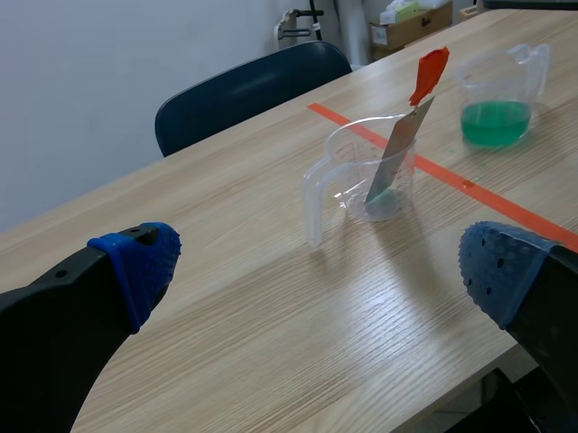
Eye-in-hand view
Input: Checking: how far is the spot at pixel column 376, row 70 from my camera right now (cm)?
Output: 71.9 cm, roughly.
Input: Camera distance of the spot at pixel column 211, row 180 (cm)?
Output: I'd estimate 55.2 cm.
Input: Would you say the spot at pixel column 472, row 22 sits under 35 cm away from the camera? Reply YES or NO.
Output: NO
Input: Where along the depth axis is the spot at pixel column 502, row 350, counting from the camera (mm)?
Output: The spot at pixel column 502, row 350 sits about 255 mm away.
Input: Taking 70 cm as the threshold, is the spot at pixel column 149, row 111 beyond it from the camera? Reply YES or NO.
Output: YES
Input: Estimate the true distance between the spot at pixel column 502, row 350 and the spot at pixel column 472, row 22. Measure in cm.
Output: About 79.5 cm apart.
